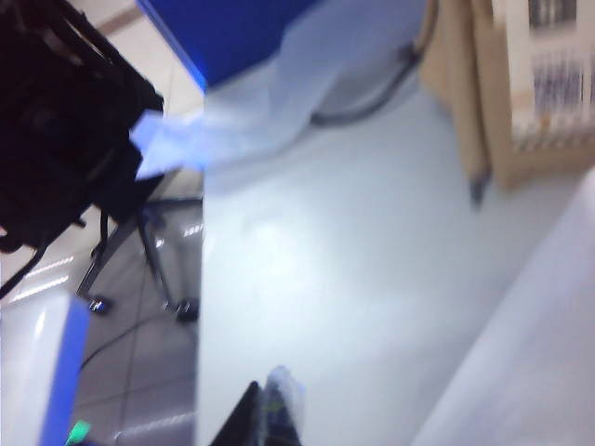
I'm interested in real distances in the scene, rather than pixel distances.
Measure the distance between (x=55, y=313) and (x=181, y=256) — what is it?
1.069 metres

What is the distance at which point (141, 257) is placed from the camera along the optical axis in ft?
4.855

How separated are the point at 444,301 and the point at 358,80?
191 millimetres

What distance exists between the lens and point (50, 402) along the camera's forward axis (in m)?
0.278

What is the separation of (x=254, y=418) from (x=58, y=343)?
28.0 cm

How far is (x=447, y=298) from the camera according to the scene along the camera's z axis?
0.208m

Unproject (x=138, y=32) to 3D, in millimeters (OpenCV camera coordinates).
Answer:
(-1028, -1190, 2667)

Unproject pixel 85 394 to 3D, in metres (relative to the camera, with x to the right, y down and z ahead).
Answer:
(-0.647, 0.514, 1.263)

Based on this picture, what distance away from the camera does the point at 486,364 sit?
0.180 m

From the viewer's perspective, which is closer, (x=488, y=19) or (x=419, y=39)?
(x=488, y=19)

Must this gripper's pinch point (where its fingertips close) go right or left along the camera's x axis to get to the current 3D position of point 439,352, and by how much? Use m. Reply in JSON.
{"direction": "right", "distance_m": 0.072}

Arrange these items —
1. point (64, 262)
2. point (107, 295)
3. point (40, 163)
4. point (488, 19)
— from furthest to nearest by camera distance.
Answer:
point (64, 262) → point (107, 295) → point (40, 163) → point (488, 19)

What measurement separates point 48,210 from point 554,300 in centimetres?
110.3

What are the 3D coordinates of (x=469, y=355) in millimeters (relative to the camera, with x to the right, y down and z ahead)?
(74, 60, 190)

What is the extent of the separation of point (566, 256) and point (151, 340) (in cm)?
124.9

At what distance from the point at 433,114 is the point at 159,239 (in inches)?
52.01

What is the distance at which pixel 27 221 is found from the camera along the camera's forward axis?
3.295ft

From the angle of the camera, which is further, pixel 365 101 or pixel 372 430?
pixel 365 101

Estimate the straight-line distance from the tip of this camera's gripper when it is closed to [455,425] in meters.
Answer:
0.116

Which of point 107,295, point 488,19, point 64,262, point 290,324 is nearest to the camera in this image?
point 488,19

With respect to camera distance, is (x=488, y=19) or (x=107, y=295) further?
(x=107, y=295)

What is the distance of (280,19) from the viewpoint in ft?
1.194

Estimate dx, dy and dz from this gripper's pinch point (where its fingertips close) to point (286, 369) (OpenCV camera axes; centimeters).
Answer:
(0.1, 4.0, 12.6)

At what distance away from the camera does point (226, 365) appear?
0.780ft

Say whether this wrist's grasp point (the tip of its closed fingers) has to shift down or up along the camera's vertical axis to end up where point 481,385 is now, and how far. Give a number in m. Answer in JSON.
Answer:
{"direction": "down", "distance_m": 0.031}

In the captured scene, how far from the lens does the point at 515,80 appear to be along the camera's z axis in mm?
191

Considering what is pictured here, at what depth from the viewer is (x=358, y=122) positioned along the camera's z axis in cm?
30.5
